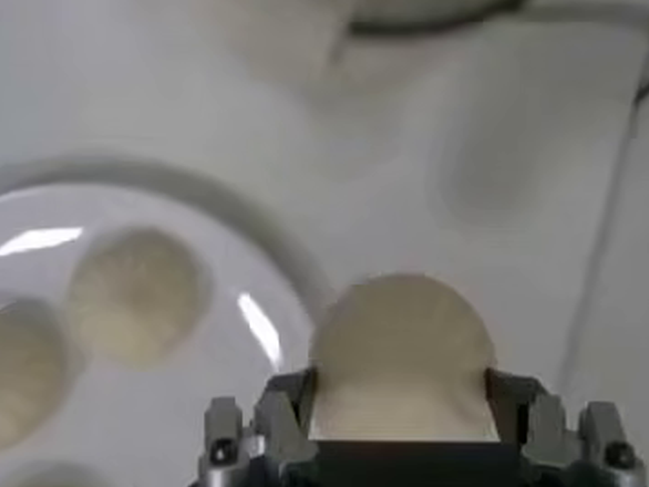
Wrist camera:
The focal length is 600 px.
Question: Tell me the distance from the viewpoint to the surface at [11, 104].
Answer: 16.1 inches or so.

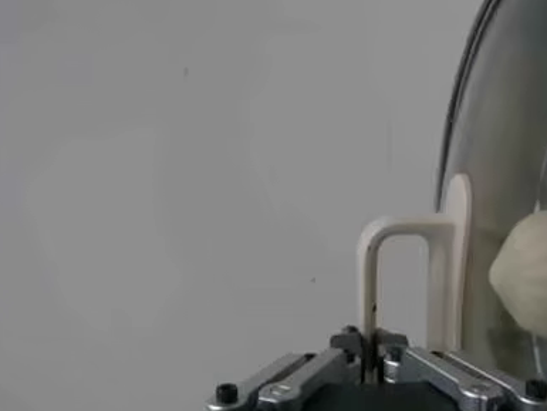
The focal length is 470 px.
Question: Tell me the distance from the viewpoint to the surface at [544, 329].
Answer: 9.5 inches or so.

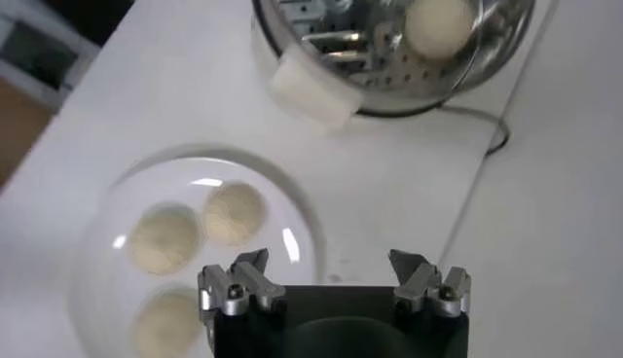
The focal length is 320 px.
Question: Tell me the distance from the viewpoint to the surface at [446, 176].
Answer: 21.1 inches or so.

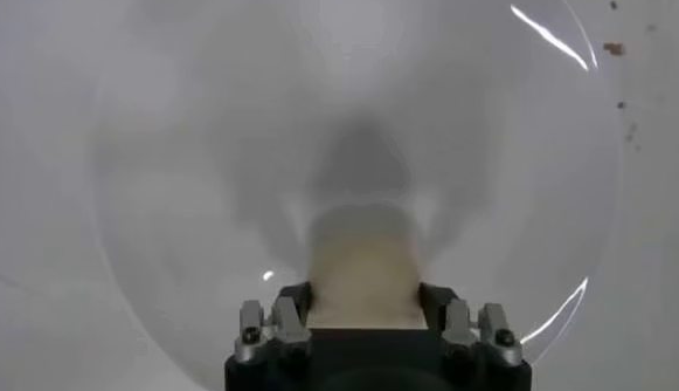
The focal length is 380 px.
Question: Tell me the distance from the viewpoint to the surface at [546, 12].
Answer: 9.3 inches or so.

